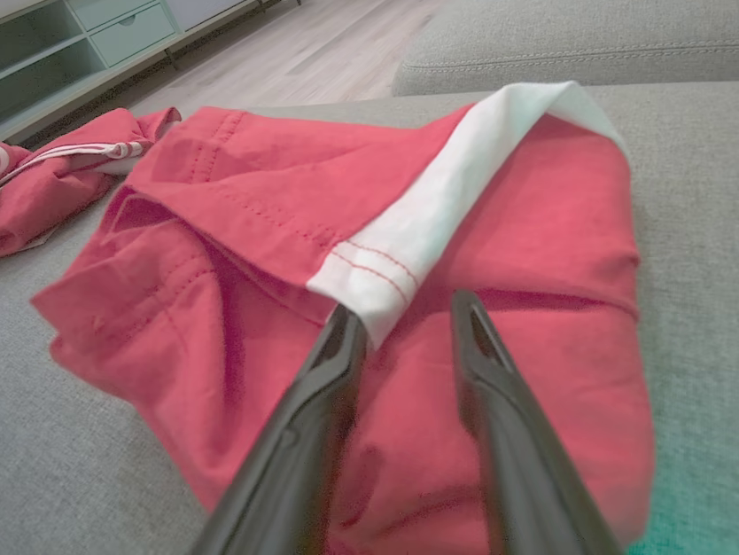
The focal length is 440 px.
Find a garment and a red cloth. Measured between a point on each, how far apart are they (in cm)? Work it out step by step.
Garment: at (278, 216), depth ≈ 11.9 cm
Red cloth: at (53, 185), depth ≈ 26.9 cm
Difference across the image ≈ 19.0 cm
Depth difference = 26.9 - 11.9 = 15.0 cm
Straight-line distance = √(difference across the image² + depth difference²) = √(19.0² + 15.0²) = 24.2 cm
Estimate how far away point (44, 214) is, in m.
0.273
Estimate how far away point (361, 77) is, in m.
1.495
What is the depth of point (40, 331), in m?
0.209
